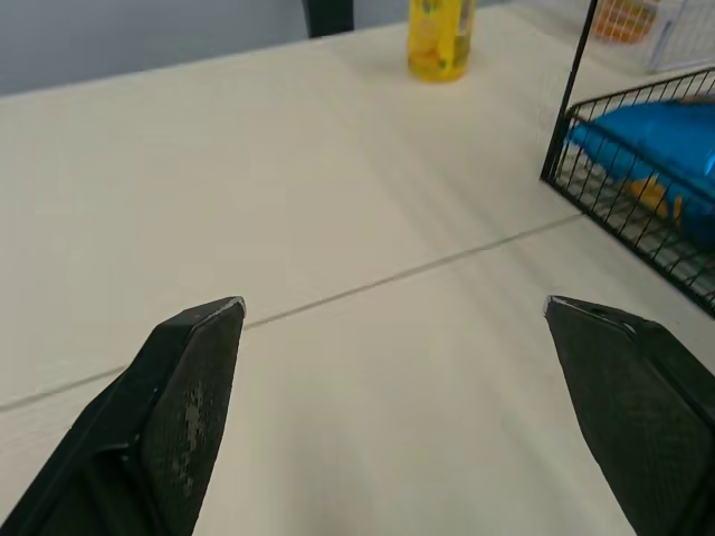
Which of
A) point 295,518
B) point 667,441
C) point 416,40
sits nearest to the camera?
point 667,441

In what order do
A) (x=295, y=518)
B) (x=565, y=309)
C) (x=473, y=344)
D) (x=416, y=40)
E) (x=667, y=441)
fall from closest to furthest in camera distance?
1. (x=667, y=441)
2. (x=565, y=309)
3. (x=295, y=518)
4. (x=473, y=344)
5. (x=416, y=40)

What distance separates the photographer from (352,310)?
25.5cm

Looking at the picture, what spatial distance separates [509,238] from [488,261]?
0.091ft

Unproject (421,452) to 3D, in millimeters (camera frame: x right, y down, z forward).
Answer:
(28, 83, 197)

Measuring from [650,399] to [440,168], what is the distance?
0.974 feet

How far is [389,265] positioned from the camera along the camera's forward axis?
278 mm

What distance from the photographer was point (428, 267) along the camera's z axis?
27.7cm

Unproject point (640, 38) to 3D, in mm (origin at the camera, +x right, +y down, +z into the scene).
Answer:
(291, -238, 446)

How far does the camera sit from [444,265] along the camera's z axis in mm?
277

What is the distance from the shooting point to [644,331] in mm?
74

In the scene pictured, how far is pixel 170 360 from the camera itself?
0.220ft

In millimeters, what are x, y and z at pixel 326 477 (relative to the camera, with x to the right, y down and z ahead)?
(-14, 91, 190)

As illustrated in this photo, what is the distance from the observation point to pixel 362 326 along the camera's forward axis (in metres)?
0.25

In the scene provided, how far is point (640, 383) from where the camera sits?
0.07 meters

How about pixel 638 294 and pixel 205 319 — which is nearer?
pixel 205 319

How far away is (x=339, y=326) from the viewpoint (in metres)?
0.25

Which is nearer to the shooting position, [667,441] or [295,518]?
[667,441]

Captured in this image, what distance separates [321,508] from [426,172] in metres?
0.25

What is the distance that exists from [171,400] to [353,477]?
14.8 centimetres

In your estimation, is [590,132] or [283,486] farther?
[590,132]

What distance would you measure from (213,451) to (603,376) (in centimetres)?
7.3
